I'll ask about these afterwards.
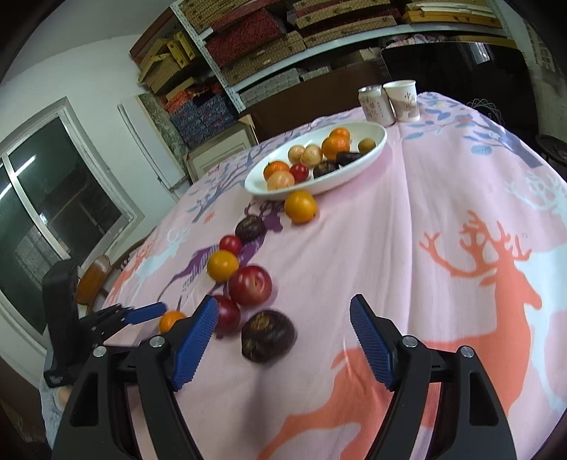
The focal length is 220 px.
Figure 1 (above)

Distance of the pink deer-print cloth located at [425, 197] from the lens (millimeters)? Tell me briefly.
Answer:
191 mm or so.
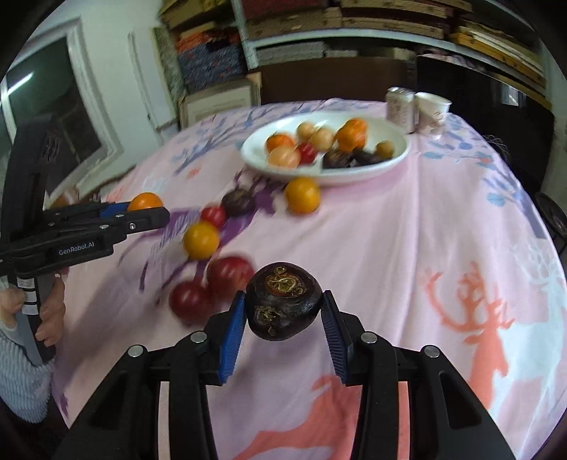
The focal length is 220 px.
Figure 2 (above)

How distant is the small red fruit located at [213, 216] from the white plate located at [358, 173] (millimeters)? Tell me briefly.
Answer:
Just about 162 mm.
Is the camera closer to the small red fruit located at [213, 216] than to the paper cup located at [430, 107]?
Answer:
yes
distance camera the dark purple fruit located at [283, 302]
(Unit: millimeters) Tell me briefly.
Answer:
Looks like 106 mm.
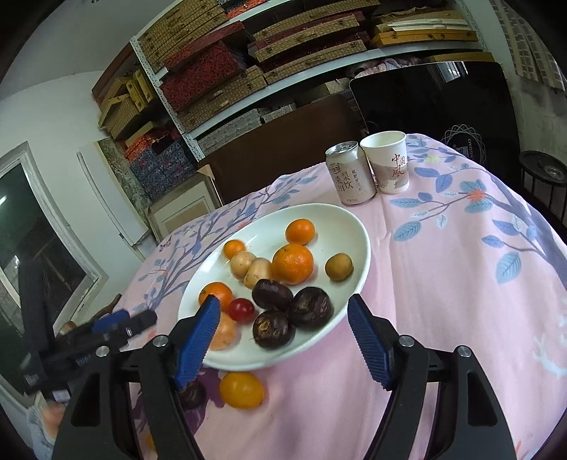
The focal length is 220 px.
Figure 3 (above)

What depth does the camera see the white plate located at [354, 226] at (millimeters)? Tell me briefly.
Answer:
242 mm from the camera.
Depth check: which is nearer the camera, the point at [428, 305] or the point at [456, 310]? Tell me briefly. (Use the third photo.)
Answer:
The point at [456, 310], I think.
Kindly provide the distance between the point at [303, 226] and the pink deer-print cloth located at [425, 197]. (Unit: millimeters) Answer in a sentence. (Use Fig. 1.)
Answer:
I'd say 145 mm.
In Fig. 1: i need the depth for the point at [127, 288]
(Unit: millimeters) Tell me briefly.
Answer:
Approximately 368 mm.
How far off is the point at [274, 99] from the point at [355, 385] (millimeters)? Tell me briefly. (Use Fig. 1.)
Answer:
Somewhere around 1351 mm.
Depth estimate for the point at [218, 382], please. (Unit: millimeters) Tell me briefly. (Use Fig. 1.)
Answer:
Roughly 151 mm.
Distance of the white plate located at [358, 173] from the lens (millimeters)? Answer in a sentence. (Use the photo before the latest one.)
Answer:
I'd estimate 217 mm.
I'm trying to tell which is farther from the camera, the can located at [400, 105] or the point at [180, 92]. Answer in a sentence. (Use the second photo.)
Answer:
The point at [180, 92] is the farther one.
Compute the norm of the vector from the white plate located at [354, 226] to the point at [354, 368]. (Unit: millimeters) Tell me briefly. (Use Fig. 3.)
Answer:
approx 154 mm
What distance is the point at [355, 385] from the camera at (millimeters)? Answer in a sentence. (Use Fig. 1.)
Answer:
It's roughly 110 mm from the lens.
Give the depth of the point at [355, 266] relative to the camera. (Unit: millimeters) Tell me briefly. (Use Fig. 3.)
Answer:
About 214 mm.
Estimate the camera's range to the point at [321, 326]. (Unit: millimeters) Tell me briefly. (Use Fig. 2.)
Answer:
150 mm from the camera.
